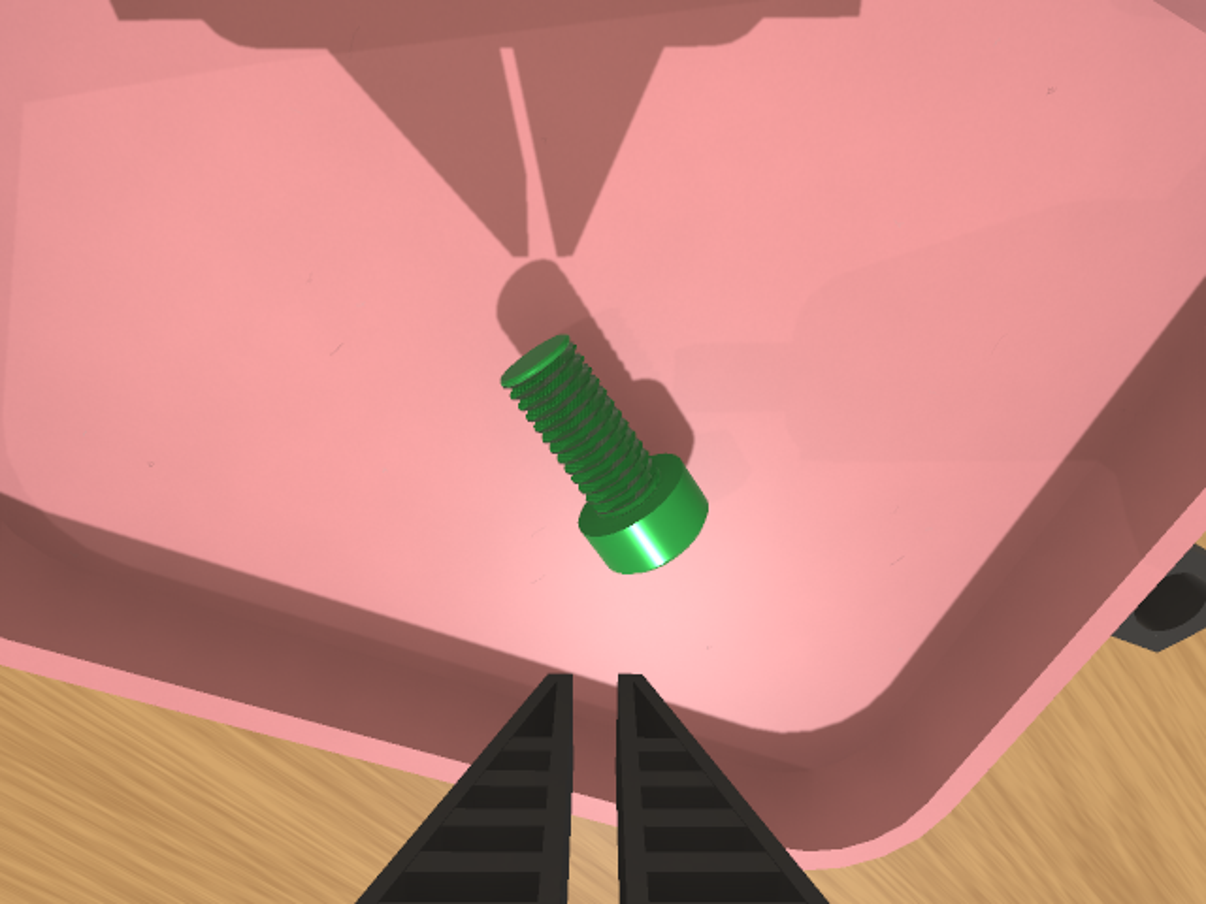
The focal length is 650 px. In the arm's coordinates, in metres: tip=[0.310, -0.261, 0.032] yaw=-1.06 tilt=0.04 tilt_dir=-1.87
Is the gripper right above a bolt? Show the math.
Bolt: at (607, 462)
Where the gripper would land: (588, 468)
Error right in the picture ≈ 0.003 m
Error up in the picture ≈ 0.010 m
Picture right, in the arm's axes = (cos(yaw), sin(yaw)) = (cos(-1.06), sin(-1.06)) = (0.489, -0.872)
Picture up, in the arm's axes = (-sin(yaw), cos(yaw)) = (0.872, 0.489)
Move = error right * picture right + error up * picture up = 0.003 * (0.489, -0.872) + 0.010 * (0.872, 0.489) = (0.010, 0.002) m
Target = tip + move = (0.310, -0.261) + (0.010, 0.002) = (0.320, -0.259) m
Distance to move = sqrt(0.010^2 + 0.002^2) = 0.010 m
Lined up (within 0.02 m)? 0.010 < 0.02, so yes
